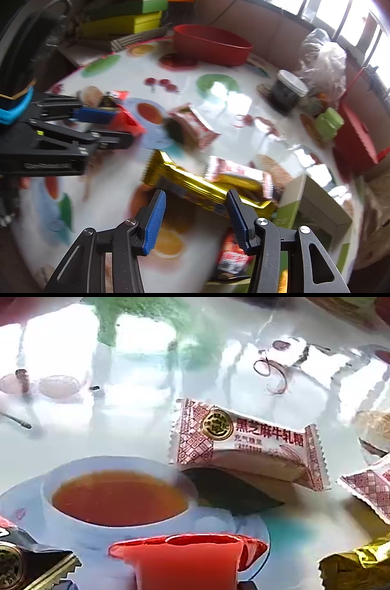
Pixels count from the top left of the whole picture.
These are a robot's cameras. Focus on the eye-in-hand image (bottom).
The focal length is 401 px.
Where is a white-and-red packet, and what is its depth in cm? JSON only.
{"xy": [249, 444], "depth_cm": 16.3}
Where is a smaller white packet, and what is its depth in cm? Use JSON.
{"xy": [385, 473], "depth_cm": 17.1}
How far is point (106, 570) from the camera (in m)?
0.14
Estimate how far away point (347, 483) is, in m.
0.17
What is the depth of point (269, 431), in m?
0.17
